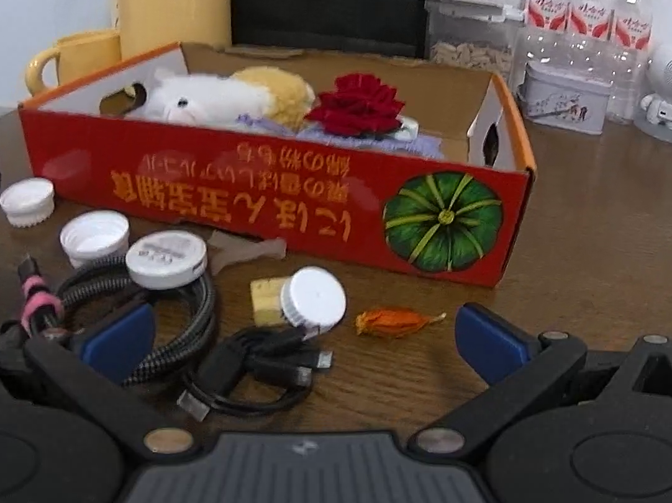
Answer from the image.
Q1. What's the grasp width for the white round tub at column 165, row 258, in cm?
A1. Approximately 4.0 cm

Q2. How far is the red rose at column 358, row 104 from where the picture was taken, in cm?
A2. Approximately 27.7 cm

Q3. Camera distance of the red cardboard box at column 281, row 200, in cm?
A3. Approximately 24.4 cm

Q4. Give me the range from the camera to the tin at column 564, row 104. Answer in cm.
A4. Approximately 47.1 cm

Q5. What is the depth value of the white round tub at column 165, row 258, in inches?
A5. Approximately 8.4 in

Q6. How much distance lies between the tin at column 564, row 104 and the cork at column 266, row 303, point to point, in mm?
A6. Approximately 443 mm

